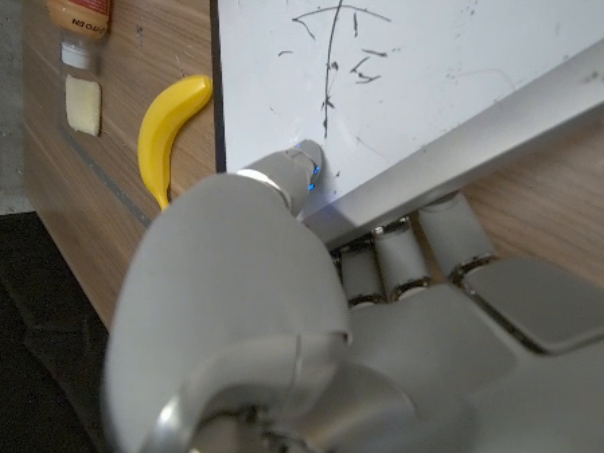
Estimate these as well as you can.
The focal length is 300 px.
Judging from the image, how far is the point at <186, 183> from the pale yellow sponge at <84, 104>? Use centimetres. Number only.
27.2

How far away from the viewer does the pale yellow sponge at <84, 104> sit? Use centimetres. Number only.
49.1

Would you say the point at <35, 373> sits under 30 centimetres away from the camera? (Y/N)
N.

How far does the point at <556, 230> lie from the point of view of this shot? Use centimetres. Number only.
15.8

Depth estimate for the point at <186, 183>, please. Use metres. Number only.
0.366

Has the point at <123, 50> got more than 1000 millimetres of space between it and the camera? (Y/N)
N.

